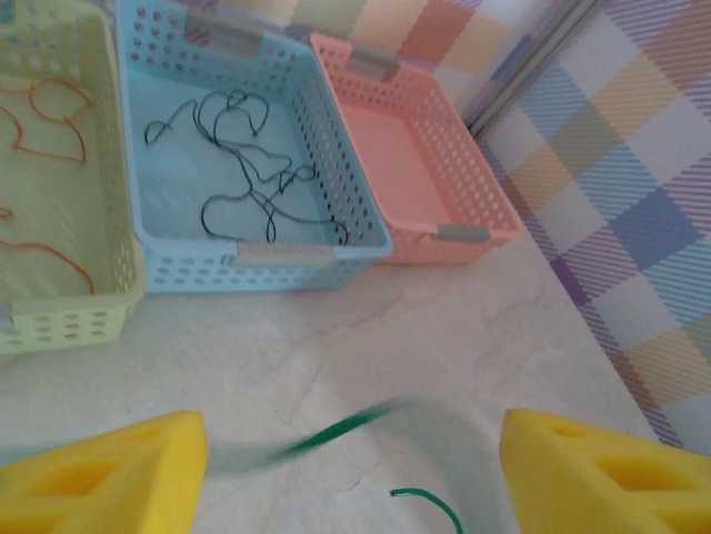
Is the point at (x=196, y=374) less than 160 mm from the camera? No
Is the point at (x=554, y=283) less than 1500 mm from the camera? Yes
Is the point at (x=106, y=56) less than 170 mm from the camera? No
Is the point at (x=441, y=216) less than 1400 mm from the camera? Yes
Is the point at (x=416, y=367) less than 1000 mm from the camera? Yes
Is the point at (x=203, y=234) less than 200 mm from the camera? No
